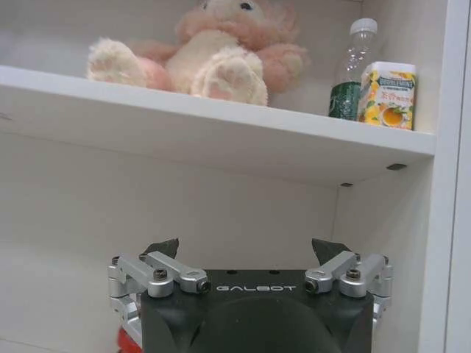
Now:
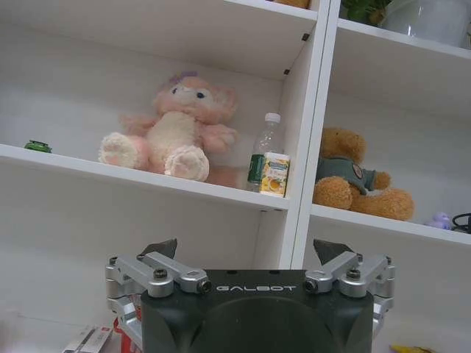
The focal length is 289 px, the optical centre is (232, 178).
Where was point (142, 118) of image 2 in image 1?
[159, 45]
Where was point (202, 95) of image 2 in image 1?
[249, 7]
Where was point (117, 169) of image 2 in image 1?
[105, 87]
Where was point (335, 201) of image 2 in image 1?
out of view
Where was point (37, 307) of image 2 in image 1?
[18, 325]
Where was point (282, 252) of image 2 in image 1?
[430, 241]
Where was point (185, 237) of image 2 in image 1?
[225, 227]
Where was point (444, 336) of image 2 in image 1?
out of view
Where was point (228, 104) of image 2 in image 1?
[287, 24]
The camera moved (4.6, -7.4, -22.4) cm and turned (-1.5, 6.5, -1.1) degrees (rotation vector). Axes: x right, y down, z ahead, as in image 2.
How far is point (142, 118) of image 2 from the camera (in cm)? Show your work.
In image 1: (159, 45)
Lens distortion: small
With the camera's turn undone = (159, 45) rotated by (1.5, -6.5, 1.1) degrees = (125, 29)
Disparity in y = 29 − 118 = -89 px
Pixels from centre = 29 − 178 = -149 px
Depth = (focal length × move down − pixels from centre × move ahead) ÷ disparity = (289 × (-7.4) − (-149) × (-22.4)) ÷ (-89) = (-2138.6 − 3337.6) ÷ (-89) = -5476.2 ÷ (-89) = 61.5 cm
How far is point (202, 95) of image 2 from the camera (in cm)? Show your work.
In image 1: (249, 7)
Lens distortion: small
With the camera's turn undone = (249, 7) rotated by (1.5, -6.5, 1.1) degrees = (220, -3)
Disparity in y = -3 − 95 = -98 px
Pixels from centre = -3 − 178 = -181 px
Depth = (focal length × move down − pixels from centre × move ahead) ÷ disparity = (289 × (-7.4) − (-181) × (-22.4)) ÷ (-98) = (-2138.6 − 4054.4) ÷ (-98) = -6193 ÷ (-98) = 63.2 cm
